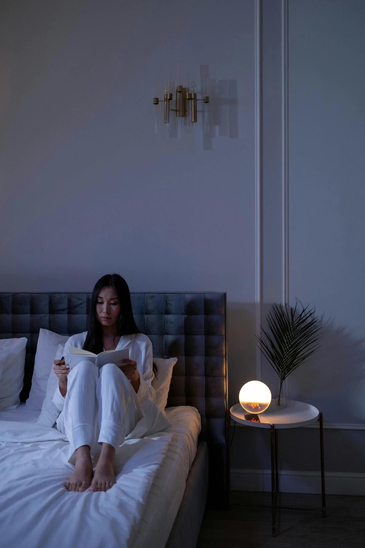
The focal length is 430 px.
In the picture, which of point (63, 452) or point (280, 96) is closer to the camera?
point (63, 452)

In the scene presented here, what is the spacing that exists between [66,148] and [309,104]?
159 centimetres

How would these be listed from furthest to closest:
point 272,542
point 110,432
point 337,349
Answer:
1. point 337,349
2. point 272,542
3. point 110,432

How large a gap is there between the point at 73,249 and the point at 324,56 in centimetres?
201

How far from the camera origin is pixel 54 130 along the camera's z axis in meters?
2.87

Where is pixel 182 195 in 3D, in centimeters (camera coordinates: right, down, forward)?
(0, -50, 275)

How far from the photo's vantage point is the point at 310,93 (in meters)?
2.66

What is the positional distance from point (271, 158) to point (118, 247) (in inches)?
44.5

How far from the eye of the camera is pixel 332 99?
8.67 ft

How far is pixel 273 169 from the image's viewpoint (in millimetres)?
2674

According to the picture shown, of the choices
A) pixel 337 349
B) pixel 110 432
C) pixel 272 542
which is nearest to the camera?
pixel 110 432

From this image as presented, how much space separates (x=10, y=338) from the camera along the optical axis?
2654 mm

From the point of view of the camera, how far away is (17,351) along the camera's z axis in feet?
8.22

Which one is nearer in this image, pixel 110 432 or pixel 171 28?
pixel 110 432

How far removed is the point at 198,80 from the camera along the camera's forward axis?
2723 mm

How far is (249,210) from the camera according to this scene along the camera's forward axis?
2.69m

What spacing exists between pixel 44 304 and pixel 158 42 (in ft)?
5.99

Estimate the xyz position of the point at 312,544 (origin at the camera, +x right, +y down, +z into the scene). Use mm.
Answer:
(614, 1281, 2023)

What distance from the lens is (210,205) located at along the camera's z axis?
2.72 m

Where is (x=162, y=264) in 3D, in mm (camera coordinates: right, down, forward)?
(-126, -62, 2758)

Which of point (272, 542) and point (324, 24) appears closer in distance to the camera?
point (272, 542)

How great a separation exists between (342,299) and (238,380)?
818 millimetres

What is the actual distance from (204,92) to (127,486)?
2291 mm
